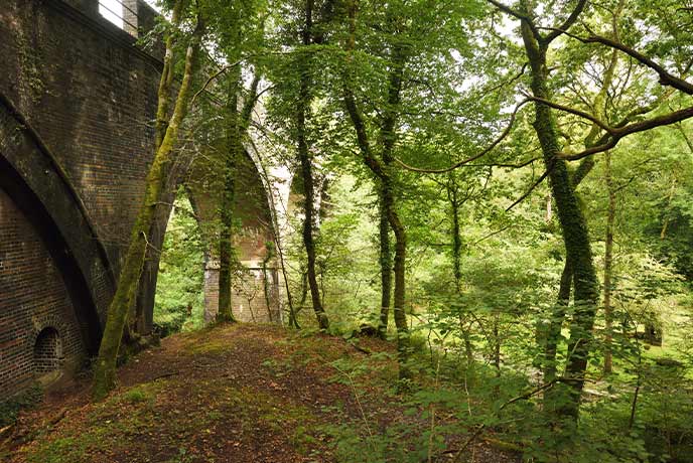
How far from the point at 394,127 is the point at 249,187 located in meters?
4.23

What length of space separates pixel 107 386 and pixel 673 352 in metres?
15.7

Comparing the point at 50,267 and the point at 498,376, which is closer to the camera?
the point at 498,376

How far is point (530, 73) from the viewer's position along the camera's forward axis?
19.1ft

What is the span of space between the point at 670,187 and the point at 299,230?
14201 mm

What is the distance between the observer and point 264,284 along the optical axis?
1248 cm

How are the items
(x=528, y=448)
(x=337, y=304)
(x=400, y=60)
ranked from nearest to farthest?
(x=528, y=448) < (x=400, y=60) < (x=337, y=304)

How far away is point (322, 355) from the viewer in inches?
304

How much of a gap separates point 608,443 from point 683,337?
5.98 m

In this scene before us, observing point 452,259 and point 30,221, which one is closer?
point 30,221

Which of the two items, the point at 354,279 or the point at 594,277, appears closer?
the point at 594,277

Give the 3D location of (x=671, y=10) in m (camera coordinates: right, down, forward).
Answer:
(4.87, -3.32, 6.11)

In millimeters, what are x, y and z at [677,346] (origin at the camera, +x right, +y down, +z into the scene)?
(6469, 2255, 7957)

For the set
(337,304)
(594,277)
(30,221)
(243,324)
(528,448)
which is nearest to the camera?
(528,448)

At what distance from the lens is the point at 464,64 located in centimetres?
846

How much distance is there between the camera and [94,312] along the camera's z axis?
7418mm

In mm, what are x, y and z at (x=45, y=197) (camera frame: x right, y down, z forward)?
(-4672, -524, 6324)

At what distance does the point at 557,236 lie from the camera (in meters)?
10.9

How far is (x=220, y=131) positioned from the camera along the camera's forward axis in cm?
865

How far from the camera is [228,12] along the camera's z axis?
19.3 feet

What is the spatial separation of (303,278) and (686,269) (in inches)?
494

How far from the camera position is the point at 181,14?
239 inches

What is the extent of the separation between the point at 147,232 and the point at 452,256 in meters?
6.69
